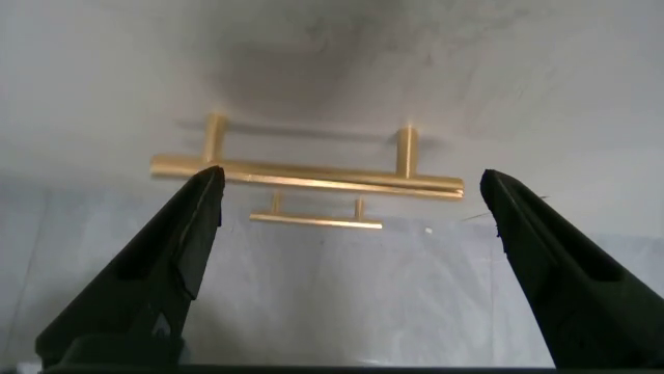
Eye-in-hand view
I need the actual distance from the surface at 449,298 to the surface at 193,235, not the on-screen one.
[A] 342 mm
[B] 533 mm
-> B
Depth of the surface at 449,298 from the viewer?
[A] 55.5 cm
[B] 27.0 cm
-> A
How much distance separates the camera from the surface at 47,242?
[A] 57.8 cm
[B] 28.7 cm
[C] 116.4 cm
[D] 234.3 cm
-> A
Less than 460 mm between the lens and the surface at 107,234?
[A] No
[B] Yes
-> A
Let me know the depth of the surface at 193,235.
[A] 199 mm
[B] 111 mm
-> B
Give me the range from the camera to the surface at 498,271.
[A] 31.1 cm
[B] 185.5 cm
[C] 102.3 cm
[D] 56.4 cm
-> D
